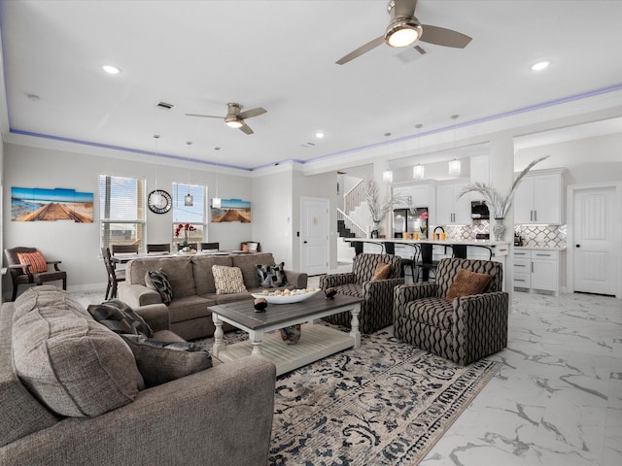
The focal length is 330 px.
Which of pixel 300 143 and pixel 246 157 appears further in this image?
pixel 246 157

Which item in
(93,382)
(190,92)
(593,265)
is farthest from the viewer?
(593,265)

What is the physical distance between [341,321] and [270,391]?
2591 mm

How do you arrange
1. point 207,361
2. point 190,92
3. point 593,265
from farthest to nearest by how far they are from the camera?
point 593,265
point 190,92
point 207,361

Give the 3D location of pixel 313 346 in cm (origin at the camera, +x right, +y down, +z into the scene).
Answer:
(2, 107, 312)

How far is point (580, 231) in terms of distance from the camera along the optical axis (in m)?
5.89

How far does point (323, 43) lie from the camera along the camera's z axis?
9.94ft

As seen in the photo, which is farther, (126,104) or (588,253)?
(588,253)

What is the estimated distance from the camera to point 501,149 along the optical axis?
495 centimetres

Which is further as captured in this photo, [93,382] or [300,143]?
[300,143]

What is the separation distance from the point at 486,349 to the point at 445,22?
9.48ft

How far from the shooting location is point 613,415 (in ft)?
6.99

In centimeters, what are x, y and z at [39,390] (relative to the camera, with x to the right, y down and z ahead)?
(-83, 48, 100)

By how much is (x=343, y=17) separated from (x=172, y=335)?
283cm

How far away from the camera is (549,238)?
629cm

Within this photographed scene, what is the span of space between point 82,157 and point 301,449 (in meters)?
6.81

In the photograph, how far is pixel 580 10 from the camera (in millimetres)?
2570

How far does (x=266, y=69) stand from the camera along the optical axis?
11.5 ft

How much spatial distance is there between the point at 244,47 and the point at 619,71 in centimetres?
400

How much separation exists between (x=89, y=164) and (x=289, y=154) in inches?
156

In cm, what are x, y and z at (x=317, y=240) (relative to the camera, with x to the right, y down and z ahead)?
(16, 19, 852)

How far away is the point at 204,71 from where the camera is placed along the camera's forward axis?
3.54 m

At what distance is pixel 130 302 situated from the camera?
3258mm
